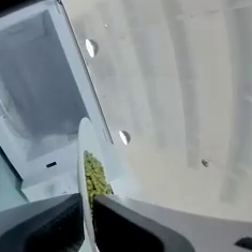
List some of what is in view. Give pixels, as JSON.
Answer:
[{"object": "plate", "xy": [85, 205]}]

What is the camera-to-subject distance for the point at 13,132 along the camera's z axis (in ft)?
1.01

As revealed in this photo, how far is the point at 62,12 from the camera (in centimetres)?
24.5

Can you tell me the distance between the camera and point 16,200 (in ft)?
0.95

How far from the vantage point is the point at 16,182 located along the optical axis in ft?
1.06

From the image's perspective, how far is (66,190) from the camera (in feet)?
1.10

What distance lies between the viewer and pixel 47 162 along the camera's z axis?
13.43 inches

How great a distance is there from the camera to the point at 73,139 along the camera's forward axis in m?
0.36
